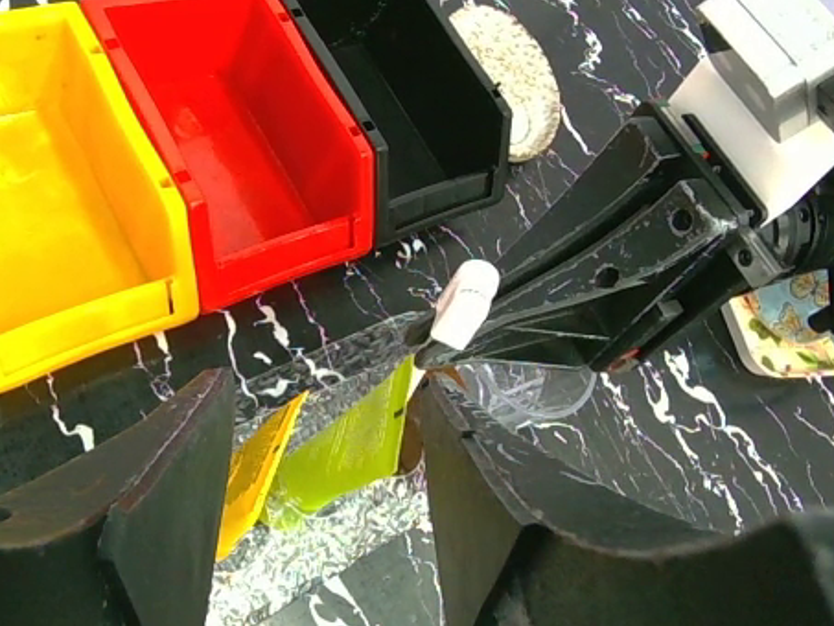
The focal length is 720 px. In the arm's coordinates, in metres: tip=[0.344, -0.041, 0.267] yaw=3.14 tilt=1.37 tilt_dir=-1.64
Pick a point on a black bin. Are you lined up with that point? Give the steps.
Black bin: pixel (415, 89)
Spot straight below the gripper: (156, 561)
Error right in the picture ~ 0.143 m
Error up in the picture ~ 0.338 m
Picture right, in the arm's axes = (cos(yaw), sin(yaw)) = (cos(3.14), sin(3.14)) = (-1.000, 0.002)
Picture up, in the arm's axes = (-sin(yaw), cos(yaw)) = (-0.002, -1.000)
Move = error right * picture right + error up * picture up = 0.143 * (-1.000, 0.002) + 0.338 * (-0.002, -1.000) = (-0.144, -0.338) m
Target = tip + move = (0.344, -0.041) + (-0.144, -0.338) = (0.200, -0.379) m
Length of the move = sqrt((-0.144)**2 + (-0.338)**2) = 0.367 m
Lined up (within 0.02 m)? 0.367 >= 0.02, so no
